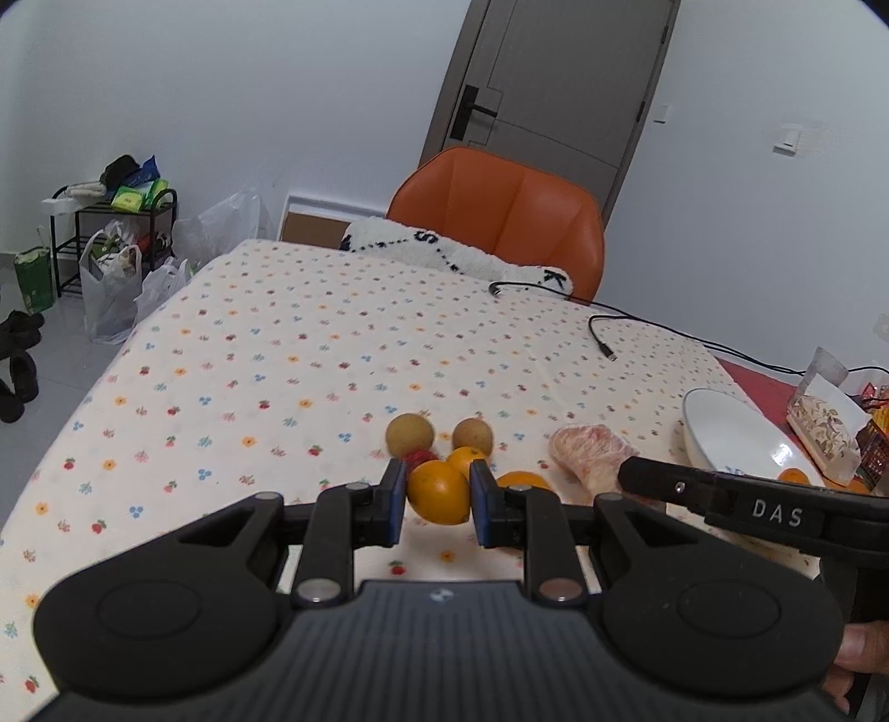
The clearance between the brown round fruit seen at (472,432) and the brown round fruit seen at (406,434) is 16 millimetres.
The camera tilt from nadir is 60 degrees.
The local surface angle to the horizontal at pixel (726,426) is 35 degrees.
